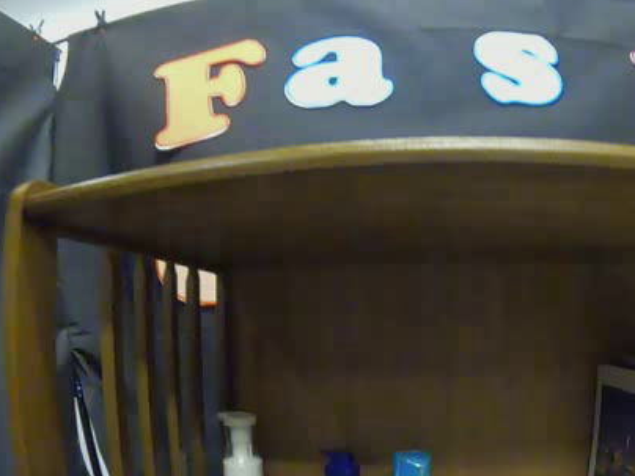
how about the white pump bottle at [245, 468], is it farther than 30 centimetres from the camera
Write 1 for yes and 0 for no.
1
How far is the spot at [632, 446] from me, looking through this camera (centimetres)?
38.0 centimetres
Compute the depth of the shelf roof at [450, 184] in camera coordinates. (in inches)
11.7 inches
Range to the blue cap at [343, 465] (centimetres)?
48.7 centimetres
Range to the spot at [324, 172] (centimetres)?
27.4 centimetres
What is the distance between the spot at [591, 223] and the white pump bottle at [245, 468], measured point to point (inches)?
17.3 inches
